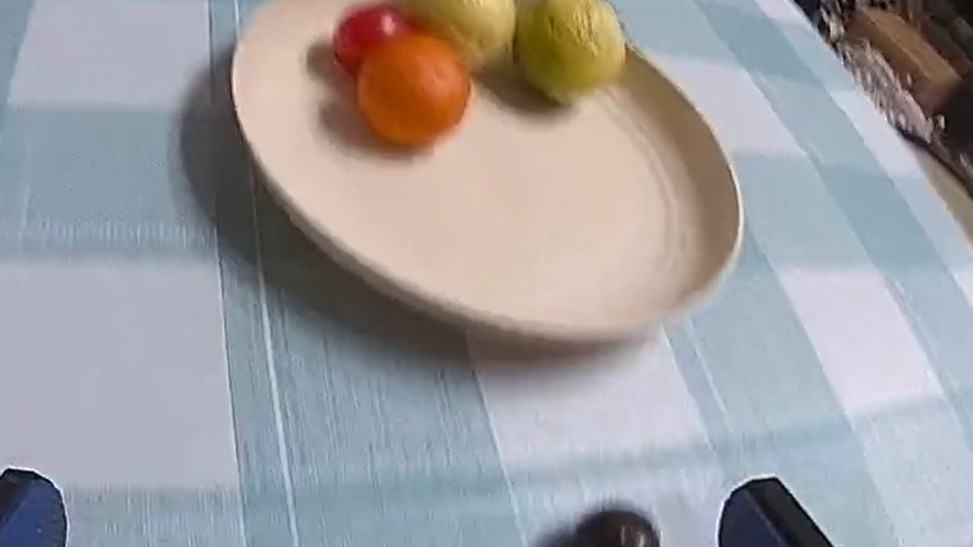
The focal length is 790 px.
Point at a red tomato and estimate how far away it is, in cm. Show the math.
Position in the image: (373, 23)
Edge pixels: (335, 56), (396, 7)
Size in the image = √((396 - 335)² + (56 - 7)²) = 78 px
Physical size ≈ 3.0 cm
Depth = focal length · physical size / size in the image = 790 · 3.0 / 78 = 30.4 cm
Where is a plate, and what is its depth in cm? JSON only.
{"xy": [587, 219], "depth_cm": 29.1}
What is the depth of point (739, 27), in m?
0.462
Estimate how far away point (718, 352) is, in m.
0.269
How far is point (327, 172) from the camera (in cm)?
27.2
